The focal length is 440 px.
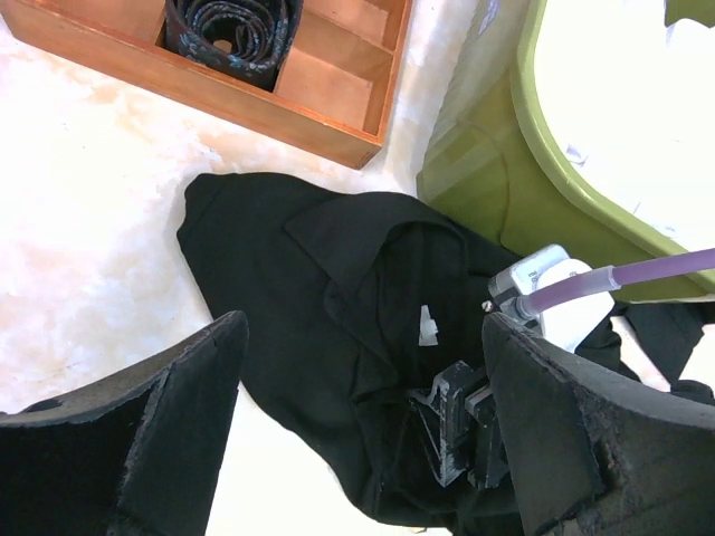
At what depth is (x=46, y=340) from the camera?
0.273 m

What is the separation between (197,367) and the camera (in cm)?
10.6

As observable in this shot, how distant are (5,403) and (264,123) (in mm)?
251

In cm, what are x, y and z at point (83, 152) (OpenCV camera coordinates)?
(-19.5, -8.1, 30.0)

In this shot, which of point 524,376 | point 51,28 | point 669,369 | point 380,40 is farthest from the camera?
point 669,369

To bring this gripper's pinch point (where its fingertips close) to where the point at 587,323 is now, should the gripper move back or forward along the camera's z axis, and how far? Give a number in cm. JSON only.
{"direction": "forward", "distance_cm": 7.6}

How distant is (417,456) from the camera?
1.038 ft

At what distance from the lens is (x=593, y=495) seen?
0.254 feet

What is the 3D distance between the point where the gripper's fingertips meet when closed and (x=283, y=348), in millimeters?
180

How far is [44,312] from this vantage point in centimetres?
27.5

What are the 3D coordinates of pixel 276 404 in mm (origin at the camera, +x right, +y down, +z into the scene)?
(-62, 97, 310)

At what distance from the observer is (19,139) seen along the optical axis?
28.7 cm

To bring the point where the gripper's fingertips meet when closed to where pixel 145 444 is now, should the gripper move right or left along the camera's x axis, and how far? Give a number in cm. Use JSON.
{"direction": "left", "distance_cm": 4.2}

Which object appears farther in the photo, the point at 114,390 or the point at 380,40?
the point at 380,40

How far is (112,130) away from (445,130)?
0.826 ft

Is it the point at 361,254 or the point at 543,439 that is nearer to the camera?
the point at 543,439

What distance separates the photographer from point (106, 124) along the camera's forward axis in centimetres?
30.9

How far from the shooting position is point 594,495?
7.7 cm

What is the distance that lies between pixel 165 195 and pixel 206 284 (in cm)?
7.2

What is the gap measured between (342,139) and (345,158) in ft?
0.093

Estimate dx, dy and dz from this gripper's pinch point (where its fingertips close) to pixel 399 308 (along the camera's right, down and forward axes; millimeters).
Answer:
(26, 11, 179)

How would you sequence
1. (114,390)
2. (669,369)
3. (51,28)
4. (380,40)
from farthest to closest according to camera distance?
(669,369), (380,40), (51,28), (114,390)

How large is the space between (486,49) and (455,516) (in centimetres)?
35.3

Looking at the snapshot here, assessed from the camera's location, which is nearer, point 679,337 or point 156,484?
point 156,484

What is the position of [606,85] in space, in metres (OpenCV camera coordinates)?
(0.183, -0.138, 0.326)

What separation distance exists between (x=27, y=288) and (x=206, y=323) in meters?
0.111

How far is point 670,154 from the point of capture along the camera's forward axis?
0.340 meters
